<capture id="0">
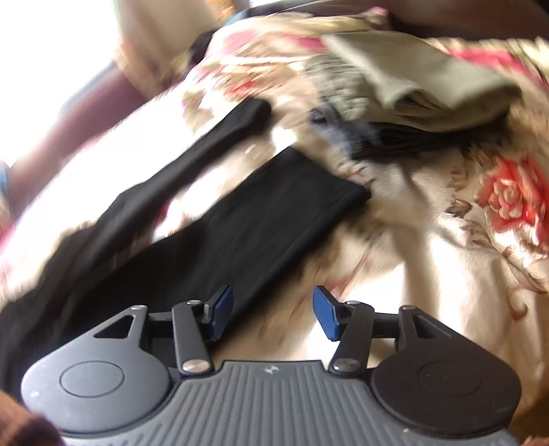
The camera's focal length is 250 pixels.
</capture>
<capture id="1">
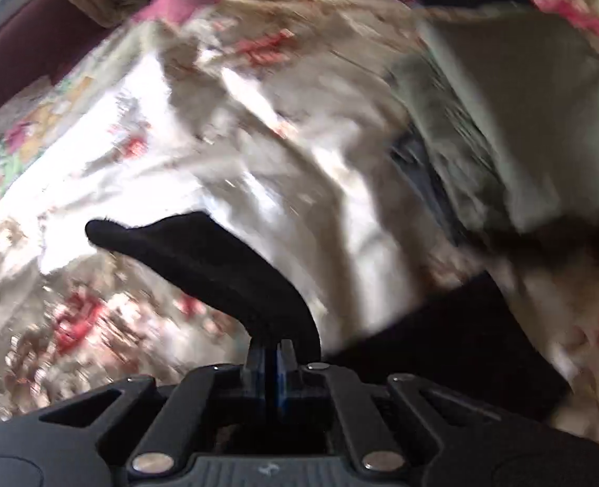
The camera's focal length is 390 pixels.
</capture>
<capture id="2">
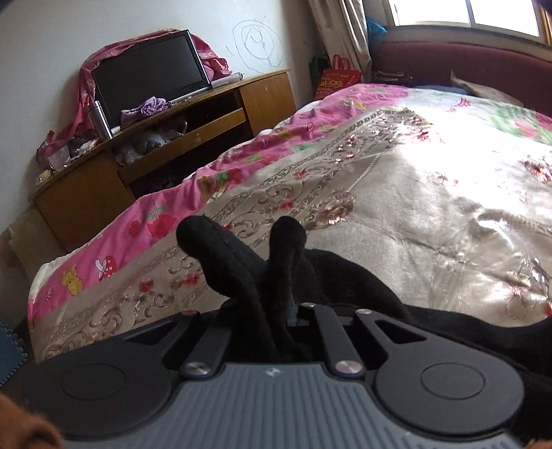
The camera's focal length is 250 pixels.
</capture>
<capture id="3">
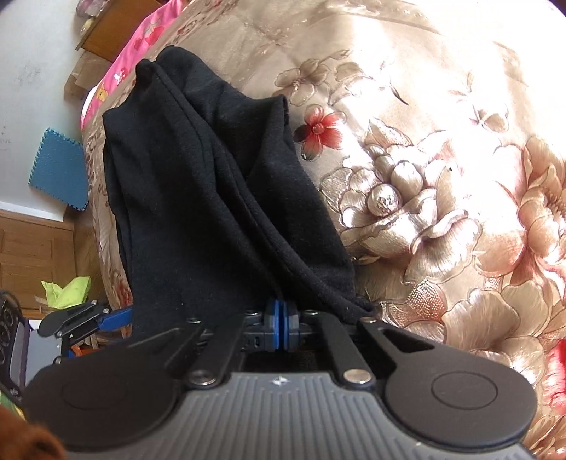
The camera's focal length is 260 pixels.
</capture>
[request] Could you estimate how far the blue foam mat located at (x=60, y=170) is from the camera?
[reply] 1.482 meters
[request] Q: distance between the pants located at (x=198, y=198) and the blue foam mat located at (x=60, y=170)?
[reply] 2.148 meters
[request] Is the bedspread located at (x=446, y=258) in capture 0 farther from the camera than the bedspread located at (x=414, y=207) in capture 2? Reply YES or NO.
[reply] NO
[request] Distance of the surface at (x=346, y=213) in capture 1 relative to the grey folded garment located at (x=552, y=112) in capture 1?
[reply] 0.203 meters
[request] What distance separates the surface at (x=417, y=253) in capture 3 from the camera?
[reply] 0.139 meters
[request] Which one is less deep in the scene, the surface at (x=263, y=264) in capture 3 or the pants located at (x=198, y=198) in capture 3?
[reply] The surface at (x=263, y=264) in capture 3
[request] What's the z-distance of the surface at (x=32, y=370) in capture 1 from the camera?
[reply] 0.396 meters
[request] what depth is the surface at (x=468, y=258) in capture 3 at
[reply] 0.126 meters
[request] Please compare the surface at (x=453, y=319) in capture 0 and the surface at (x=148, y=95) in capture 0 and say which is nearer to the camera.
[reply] The surface at (x=453, y=319) in capture 0
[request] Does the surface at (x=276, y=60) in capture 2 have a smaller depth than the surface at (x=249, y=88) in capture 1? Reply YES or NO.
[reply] NO
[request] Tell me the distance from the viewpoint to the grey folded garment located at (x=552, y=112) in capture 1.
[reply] 0.237 meters
